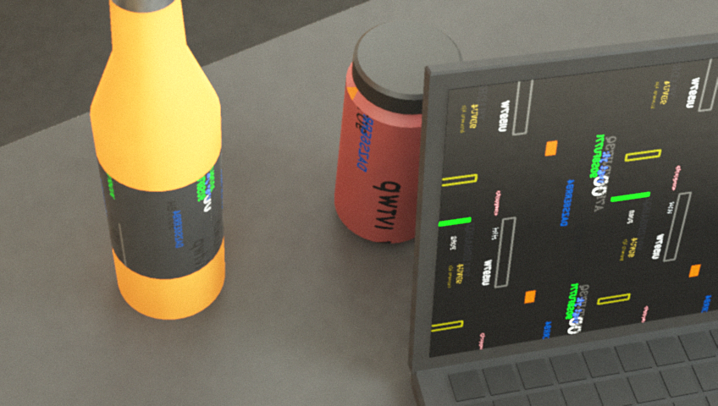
the jar at (385, 128) depth (from camera) (centimetres) = 58
pixel (409, 152) depth (from camera) (centimetres) = 59
pixel (205, 238) depth (from camera) (centimetres) = 58
pixel (450, 266) depth (from camera) (centimetres) = 56
pixel (571, 397) depth (from camera) (centimetres) = 60
pixel (409, 177) depth (from camera) (centimetres) = 61
